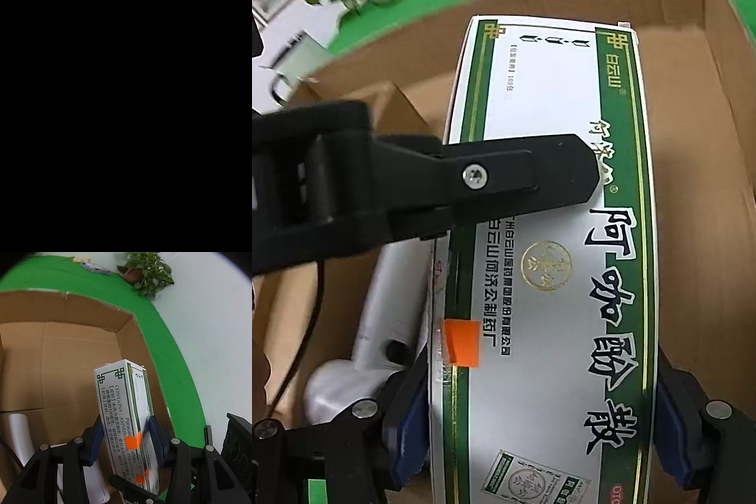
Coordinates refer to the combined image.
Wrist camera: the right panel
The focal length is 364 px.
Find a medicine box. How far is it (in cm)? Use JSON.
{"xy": [553, 282], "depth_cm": 10.7}
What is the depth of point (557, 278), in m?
0.108
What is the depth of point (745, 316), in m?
0.182
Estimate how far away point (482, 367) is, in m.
0.099
